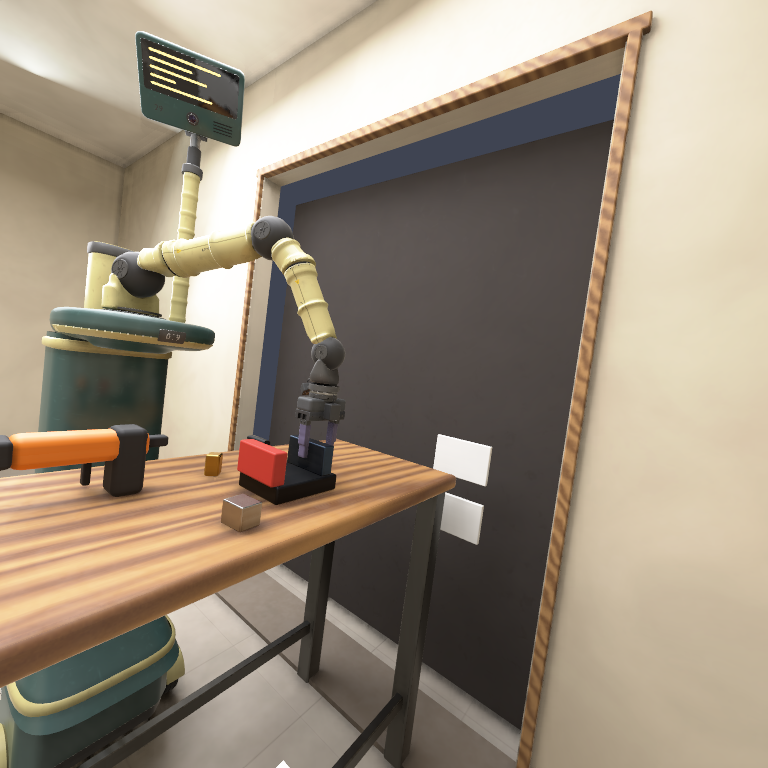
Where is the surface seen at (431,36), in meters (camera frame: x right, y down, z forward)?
(0.167, -1.225, 1.246)

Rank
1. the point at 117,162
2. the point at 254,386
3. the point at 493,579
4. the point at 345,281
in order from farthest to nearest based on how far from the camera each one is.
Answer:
the point at 117,162 > the point at 254,386 > the point at 345,281 > the point at 493,579

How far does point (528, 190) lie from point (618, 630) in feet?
4.35

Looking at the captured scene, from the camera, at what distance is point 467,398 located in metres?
1.33

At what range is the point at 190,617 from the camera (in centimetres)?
149.9

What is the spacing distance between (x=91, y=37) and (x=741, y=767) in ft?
11.45

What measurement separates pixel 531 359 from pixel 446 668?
3.928 ft

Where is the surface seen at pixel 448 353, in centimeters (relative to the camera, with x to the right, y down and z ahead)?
(25.3, -12.0, 138.7)

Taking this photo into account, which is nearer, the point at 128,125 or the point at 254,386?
the point at 254,386

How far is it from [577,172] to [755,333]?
720 mm

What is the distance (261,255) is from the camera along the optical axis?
839 mm

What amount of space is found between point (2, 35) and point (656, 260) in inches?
124.76

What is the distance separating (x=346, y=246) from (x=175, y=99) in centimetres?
86.0

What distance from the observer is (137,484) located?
2.065 ft

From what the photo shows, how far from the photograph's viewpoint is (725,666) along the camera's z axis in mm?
742

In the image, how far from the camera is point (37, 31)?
5.799 feet

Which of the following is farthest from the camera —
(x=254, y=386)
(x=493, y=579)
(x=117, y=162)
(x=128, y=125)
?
(x=117, y=162)

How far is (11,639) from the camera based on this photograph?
315mm

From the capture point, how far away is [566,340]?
1.14m

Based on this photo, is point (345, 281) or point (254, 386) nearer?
point (345, 281)

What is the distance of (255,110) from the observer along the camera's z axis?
1898 millimetres

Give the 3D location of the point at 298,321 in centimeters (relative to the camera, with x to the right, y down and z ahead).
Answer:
(-46.8, -34.2, 193.6)

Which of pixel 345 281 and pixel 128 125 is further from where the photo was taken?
pixel 128 125
